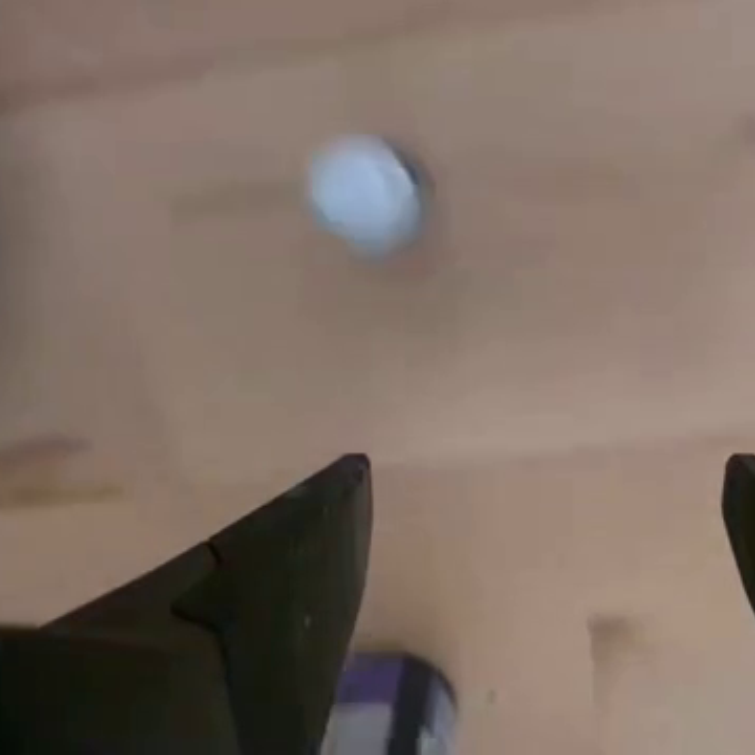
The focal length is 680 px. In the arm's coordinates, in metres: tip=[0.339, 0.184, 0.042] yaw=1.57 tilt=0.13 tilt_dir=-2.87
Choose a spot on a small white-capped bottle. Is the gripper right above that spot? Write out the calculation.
Small white-capped bottle: pixel (365, 193)
Where the gripper would land: (526, 413)
Error right in the picture ≈ -0.029 m
Error up in the picture ≈ 0.047 m
Picture right, in the arm's axes = (cos(yaw), sin(yaw)) = (cos(1.57), sin(1.57)) = (0.001, 1.000)
Picture up, in the arm's axes = (-sin(yaw), cos(yaw)) = (-1.000, 0.001)
Move = error right × picture right + error up × picture up = -0.029 × (0.001, 1.000) + 0.047 × (-1.000, 0.001) = (-0.047, -0.029) m
Target = tip + move = (0.339, 0.184) + (-0.047, -0.029) = (0.292, 0.155) m
Length of the move = √((-0.047)² + (-0.029)²) = 0.055 m
Lined up (within 0.02 m)? 0.055 ≥ 0.02, so no
